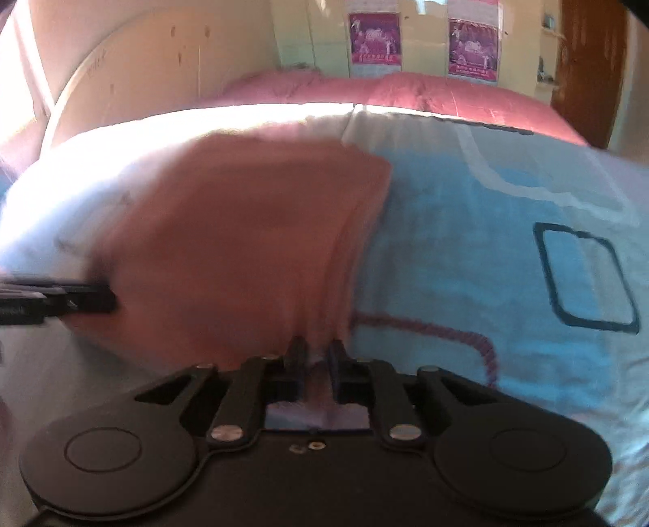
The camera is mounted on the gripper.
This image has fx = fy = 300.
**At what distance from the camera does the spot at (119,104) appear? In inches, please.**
Approximately 36.0 in

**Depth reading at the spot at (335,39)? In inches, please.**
Approximately 74.6 in

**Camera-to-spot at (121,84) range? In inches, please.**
Approximately 34.5 in

